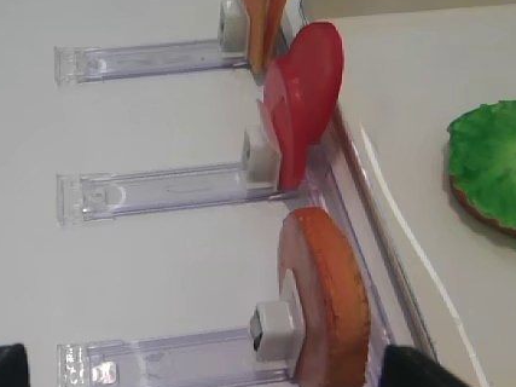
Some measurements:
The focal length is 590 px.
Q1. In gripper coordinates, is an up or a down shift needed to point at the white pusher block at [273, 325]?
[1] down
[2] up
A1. 1

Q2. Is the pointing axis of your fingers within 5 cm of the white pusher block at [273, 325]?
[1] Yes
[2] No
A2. 2

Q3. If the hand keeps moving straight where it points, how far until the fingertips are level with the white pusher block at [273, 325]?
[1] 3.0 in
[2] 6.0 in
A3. 2

